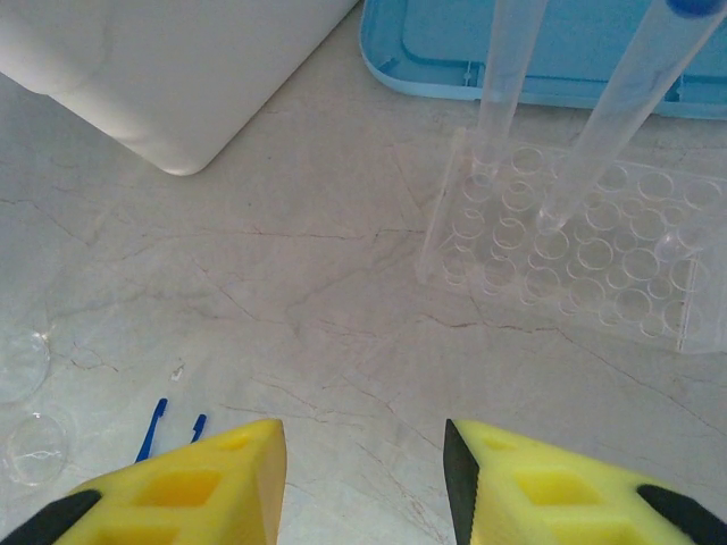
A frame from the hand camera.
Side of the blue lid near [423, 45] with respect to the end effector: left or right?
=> right
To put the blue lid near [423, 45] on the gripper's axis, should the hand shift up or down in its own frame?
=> up
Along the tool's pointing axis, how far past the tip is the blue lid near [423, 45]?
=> around 0.232 m
